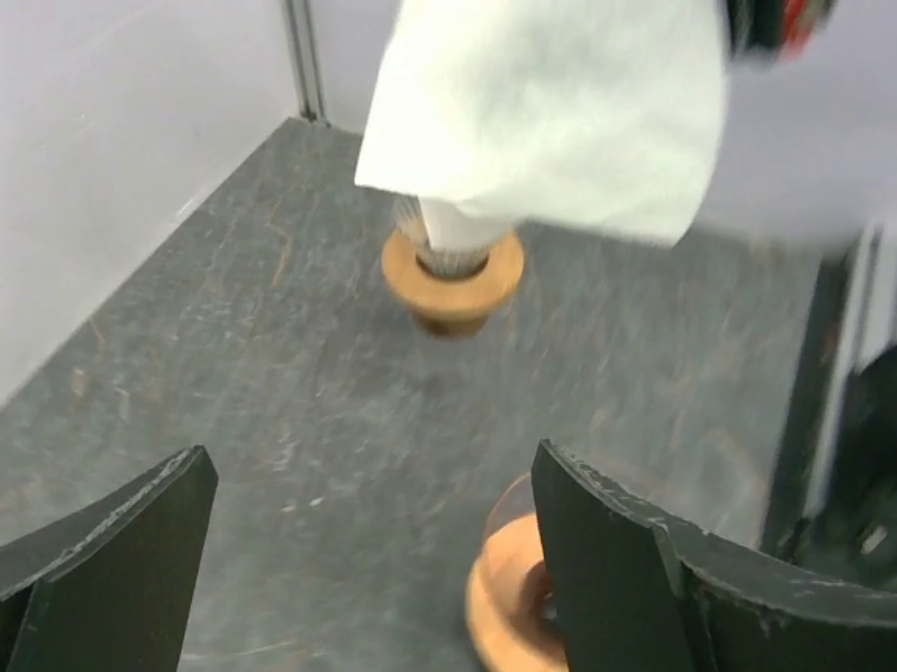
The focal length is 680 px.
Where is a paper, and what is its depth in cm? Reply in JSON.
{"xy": [550, 108], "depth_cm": 20.6}
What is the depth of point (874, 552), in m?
0.535
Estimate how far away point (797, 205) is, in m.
0.757
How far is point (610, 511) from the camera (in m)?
0.102
